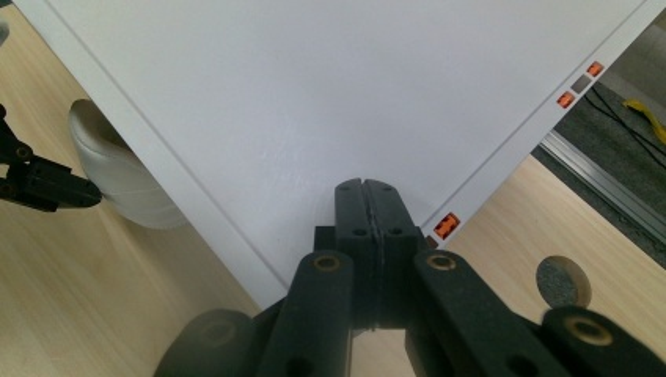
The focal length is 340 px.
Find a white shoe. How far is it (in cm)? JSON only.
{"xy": [117, 172], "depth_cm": 19.8}
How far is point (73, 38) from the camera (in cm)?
12.5
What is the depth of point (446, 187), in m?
0.129
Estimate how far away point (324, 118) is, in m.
0.127
